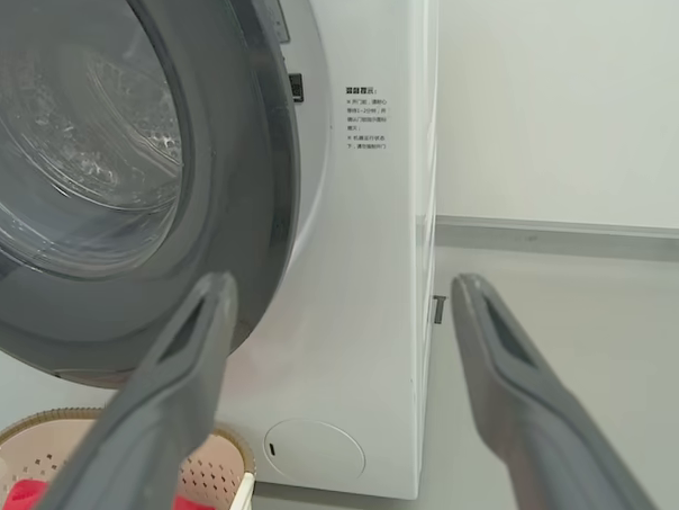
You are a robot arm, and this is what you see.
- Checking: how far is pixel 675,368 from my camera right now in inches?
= 29.5
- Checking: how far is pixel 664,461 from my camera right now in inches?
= 24.6
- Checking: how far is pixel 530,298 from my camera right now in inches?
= 35.5
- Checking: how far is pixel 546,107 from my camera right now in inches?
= 33.9
